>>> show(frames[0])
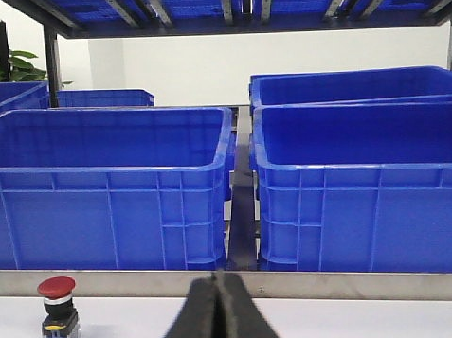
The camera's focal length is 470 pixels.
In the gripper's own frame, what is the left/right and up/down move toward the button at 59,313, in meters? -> 0.161 m left, then 0.229 m down
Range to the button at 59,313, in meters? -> 0.491 m
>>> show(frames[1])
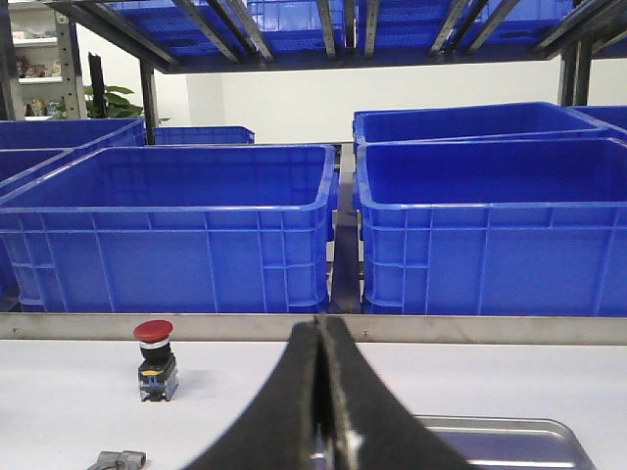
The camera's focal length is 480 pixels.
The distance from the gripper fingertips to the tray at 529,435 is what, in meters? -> 0.390 m
